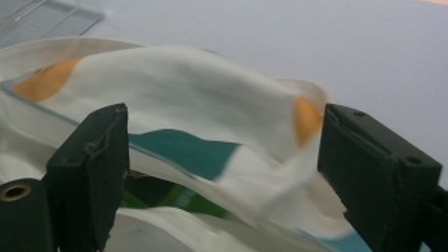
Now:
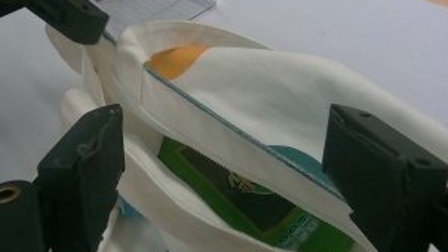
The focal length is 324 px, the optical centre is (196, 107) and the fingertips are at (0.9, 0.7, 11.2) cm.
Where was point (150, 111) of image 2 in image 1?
[18, 126]
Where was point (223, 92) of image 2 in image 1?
[103, 95]
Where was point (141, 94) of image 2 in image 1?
[5, 112]
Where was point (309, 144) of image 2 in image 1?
[184, 122]
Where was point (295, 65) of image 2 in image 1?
[155, 58]
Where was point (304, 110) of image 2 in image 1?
[174, 94]
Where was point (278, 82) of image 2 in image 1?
[145, 75]
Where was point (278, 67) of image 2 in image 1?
[140, 62]
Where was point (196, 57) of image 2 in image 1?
[72, 68]
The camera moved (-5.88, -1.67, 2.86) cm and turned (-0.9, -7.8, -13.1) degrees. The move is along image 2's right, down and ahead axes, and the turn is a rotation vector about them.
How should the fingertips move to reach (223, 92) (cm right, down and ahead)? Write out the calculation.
In image 1: (103, 95)
Lens distortion: small
With the camera's turn undone = (103, 95) rotated by (0.9, 7.8, 13.1) degrees = (154, 75)
Disparity in x = 154 - 223 = -69 px
Pixels from centre = 154 - 196 = -42 px
Depth = (focal length · move right - pixels from centre · move ahead) / disparity = (324 · (-5.88) - (-42) · 2.86) / (-69) = (-1905.12 - (-120.12)) / (-69) = -1785 / (-69) = 25.9 cm
Right of the camera = (x - centre x) · depth / focal length = (223 - 196) · 25.9 / 324 = 2.2 cm
Down from the camera = (y - centre y) · depth / focal length = (92 - 107) · 25.9 / 324 = -1.2 cm
From the fingertips = (right, down, depth) - fingertips = (2.2, -1.2, 25.9) - (0.9, 0.7, 11.2) = (1.3, -1.9, 14.7) cm
Would the fingertips close on that exact spot? no
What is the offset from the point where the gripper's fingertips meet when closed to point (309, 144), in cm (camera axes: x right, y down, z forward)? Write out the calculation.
In image 1: (184, 122)
Lens distortion: small
With the camera's turn undone = (184, 122) rotated by (0.9, 7.8, 13.1) degrees = (225, 119)
Disparity in x = 225 - 309 = -84 px
Pixels from centre = 225 - 196 = 29 px
Depth = (focal length · move right - pixels from centre · move ahead) / disparity = (324 · (-5.88) - 29 · 2.86) / (-84) = (-1905.12 - 82.94) / (-84) = -1988.06 / (-84) = 23.7 cm
Right of the camera = (x - centre x) · depth / focal length = (309 - 196) · 23.7 / 324 = 8.3 cm
Down from the camera = (y - centre y) · depth / focal length = (144 - 107) · 23.7 / 324 = 2.7 cm
From the fingertips = (right, down, depth) - fingertips = (8.3, 2.7, 23.7) - (0.9, 0.7, 11.2) = (7.4, 2.0, 12.5) cm
Would the fingertips close on that exact spot? no
